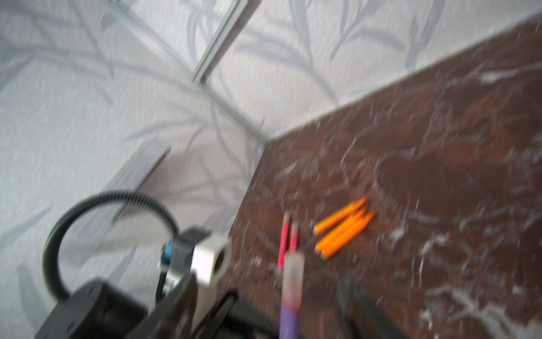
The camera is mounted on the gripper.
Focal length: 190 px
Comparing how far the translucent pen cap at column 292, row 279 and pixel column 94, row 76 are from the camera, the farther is pixel column 94, row 76.
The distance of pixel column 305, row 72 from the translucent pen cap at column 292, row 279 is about 58.9 cm.
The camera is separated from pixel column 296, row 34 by 51.9 cm.
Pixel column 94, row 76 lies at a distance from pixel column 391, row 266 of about 88.0 cm.
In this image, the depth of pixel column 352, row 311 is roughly 7.5 cm.
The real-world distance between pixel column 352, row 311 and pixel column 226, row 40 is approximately 70.8 cm.
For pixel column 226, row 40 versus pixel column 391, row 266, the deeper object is pixel column 226, row 40.
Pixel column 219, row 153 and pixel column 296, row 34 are 48.6 cm apart.
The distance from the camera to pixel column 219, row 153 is 80.4 cm.
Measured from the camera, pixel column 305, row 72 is 59.2 cm away.
